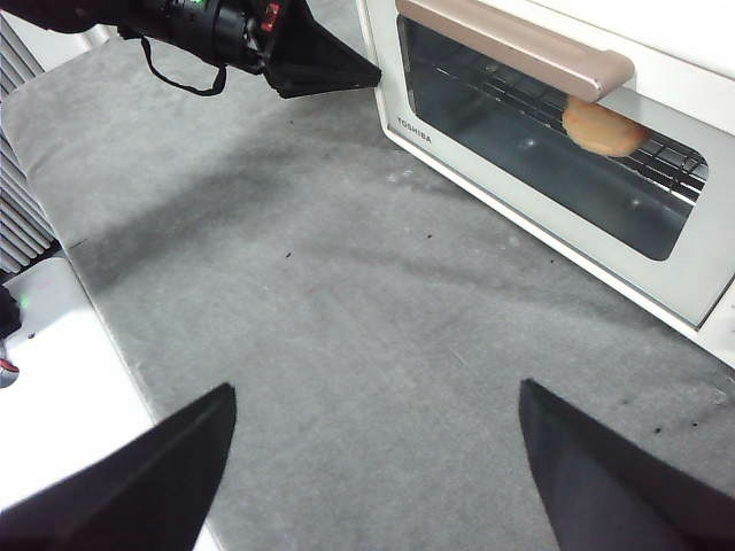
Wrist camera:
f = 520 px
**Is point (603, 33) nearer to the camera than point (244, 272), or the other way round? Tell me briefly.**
Closer: point (603, 33)

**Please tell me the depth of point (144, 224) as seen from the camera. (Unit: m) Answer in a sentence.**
The depth is 0.499 metres.

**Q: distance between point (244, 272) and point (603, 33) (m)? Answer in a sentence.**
The distance is about 0.320 metres.

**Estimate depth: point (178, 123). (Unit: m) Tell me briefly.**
About 0.581 metres from the camera.

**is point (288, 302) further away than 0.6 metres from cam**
no

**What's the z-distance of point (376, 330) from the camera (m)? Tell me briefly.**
About 0.394 metres.

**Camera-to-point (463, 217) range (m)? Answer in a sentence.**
I'd estimate 0.442 metres.

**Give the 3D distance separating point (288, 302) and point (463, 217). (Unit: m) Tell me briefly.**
About 0.164 metres.

